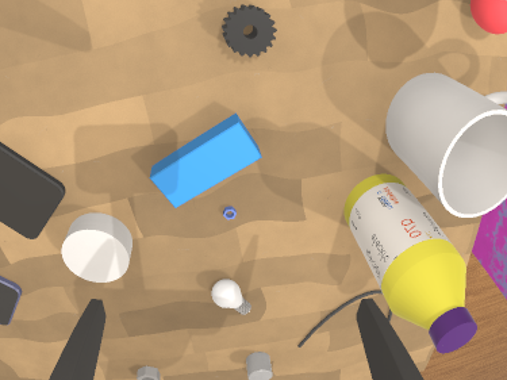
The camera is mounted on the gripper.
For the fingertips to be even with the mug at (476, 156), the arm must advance 13.7 cm.
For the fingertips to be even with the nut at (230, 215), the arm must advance 16.5 cm.
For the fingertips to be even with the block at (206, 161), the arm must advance 14.3 cm.
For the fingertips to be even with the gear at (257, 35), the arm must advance 14.1 cm.
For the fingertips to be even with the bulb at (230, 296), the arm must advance 14.5 cm.
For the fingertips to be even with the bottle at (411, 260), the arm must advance 7.0 cm.
